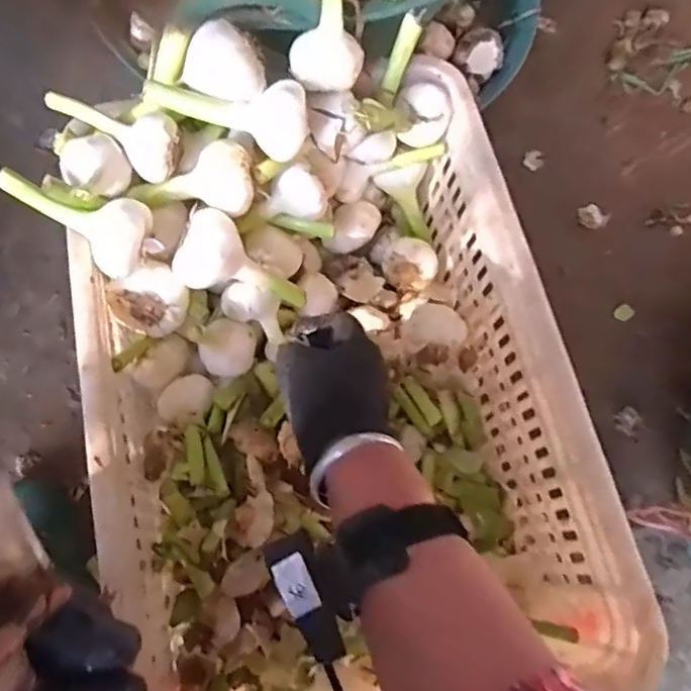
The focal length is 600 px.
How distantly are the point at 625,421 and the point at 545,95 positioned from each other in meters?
0.488

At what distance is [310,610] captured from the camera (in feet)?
1.064

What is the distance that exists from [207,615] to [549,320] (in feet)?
1.185

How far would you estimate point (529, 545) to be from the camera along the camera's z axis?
0.557m

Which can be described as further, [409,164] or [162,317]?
[409,164]

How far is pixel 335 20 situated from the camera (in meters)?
0.466

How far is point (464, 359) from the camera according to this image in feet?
1.935

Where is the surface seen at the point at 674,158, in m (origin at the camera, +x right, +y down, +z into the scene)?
(0.465, -0.268, 0.934)

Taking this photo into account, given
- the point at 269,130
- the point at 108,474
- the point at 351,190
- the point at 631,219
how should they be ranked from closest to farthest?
the point at 108,474 → the point at 269,130 → the point at 351,190 → the point at 631,219

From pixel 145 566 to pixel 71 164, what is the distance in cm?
31.9

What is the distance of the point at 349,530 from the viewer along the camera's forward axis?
1.066ft

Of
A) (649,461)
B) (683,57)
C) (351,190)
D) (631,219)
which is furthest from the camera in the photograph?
(683,57)

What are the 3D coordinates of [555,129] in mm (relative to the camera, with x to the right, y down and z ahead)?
(296, -311, 922)

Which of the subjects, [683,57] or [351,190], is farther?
[683,57]

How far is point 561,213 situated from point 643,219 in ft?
0.371

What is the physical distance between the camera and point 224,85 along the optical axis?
46.6 cm

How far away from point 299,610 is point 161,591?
212mm

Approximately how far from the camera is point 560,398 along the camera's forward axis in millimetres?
476

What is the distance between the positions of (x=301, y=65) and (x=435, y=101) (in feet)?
0.426

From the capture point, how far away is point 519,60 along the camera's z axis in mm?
744

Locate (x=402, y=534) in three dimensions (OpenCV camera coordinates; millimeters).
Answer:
(27, 97, 310)

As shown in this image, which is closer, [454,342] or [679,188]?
[454,342]

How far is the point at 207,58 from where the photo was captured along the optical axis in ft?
1.518
